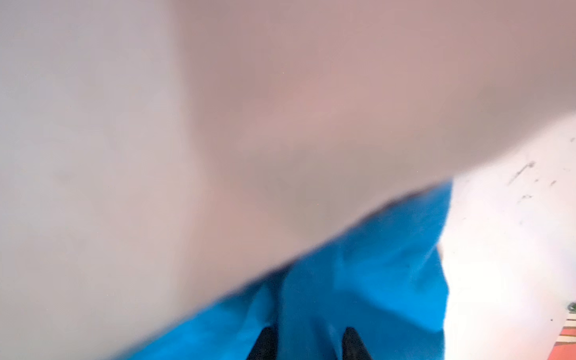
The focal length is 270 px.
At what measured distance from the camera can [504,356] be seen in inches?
11.29

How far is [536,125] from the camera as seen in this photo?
139mm

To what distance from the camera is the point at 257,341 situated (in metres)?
0.086

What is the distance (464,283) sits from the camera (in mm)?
176

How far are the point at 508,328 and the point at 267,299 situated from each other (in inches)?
11.71

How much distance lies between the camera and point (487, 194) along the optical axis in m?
0.146

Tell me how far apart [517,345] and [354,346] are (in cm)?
36.2

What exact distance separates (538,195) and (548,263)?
0.372ft

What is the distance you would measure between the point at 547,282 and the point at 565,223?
0.082 metres

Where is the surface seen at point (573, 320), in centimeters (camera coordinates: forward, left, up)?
(37.5, -45.1, -20.7)

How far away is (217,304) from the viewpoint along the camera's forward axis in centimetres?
10.0

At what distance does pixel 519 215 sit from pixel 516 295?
0.110 meters

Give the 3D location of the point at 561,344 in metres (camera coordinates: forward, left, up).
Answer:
(0.405, -0.467, -0.262)

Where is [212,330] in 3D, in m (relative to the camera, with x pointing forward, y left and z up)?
(0.102, 0.028, -0.054)

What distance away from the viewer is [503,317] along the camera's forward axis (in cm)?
23.6

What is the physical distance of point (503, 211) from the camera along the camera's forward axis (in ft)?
0.526

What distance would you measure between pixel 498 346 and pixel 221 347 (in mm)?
316

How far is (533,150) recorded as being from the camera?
5.82 inches
